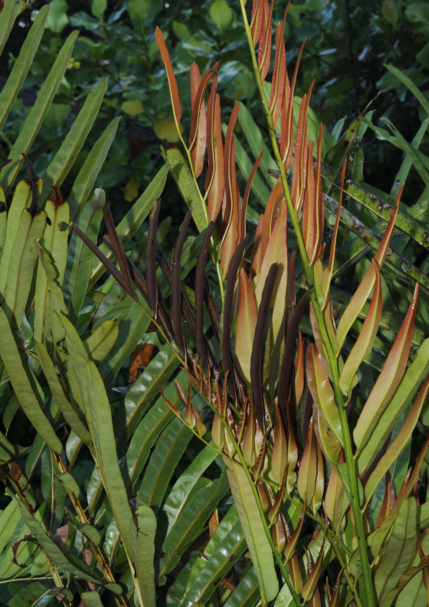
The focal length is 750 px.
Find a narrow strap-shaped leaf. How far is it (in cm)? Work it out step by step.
Pixel: (387, 377)
Opposite edges: (357, 448), (417, 282)
Apparent span = √((417 − 357)² + (448 − 282)²) = 177 px
True span ≈ 18.3 cm
Depth = focal length × true span / apparent span = 750 × 18.3 / 177 = 77.5 cm
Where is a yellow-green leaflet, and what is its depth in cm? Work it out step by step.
Pixel: (57, 262)
Opposite edges: (39, 341), (59, 204)
Apparent span = √((59 − 39)² + (341 − 204)²) = 138 px
True span ≈ 18.3 cm
Depth = focal length × true span / apparent span = 750 × 18.3 / 138 = 99.5 cm
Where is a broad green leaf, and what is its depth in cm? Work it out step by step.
Pixel: (108, 451)
Opposite edges: (75, 335), (130, 557)
Apparent span = √((130 − 75)² + (557 − 335)²) = 229 px
True span ≈ 26.4 cm
Depth = focal length × true span / apparent span = 750 × 26.4 / 229 = 86.5 cm
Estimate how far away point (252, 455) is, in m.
0.83
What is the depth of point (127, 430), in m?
1.04
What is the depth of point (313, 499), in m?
0.85
